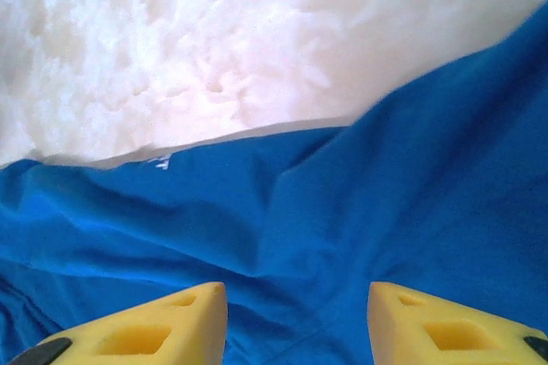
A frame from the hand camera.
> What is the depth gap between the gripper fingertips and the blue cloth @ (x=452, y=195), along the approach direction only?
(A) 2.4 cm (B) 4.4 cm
B
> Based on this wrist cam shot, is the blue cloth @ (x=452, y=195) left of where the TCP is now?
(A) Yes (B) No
B
